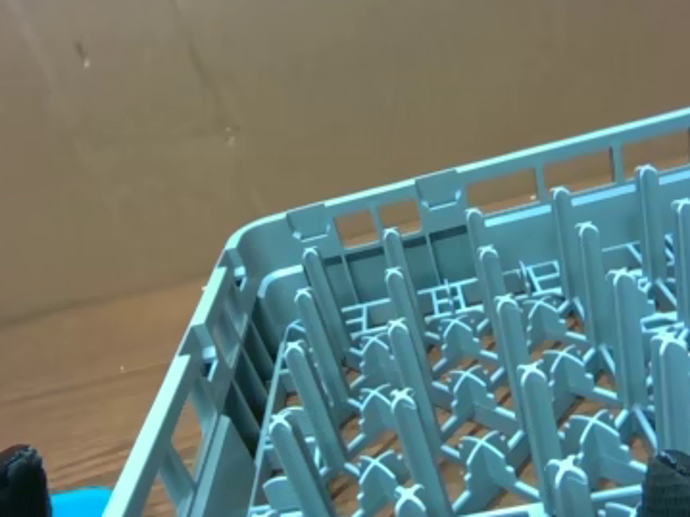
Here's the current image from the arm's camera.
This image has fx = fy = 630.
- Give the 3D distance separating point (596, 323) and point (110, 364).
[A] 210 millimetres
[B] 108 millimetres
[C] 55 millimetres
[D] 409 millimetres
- D
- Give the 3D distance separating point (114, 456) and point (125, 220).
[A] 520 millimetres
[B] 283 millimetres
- B
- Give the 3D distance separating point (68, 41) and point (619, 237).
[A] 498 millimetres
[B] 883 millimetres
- A
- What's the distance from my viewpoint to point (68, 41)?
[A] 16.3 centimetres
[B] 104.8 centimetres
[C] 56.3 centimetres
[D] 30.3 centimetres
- C
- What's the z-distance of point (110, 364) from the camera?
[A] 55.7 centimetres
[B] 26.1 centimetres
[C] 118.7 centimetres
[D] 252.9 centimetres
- A
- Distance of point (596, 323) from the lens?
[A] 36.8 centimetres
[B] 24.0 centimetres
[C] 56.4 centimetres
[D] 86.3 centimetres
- A
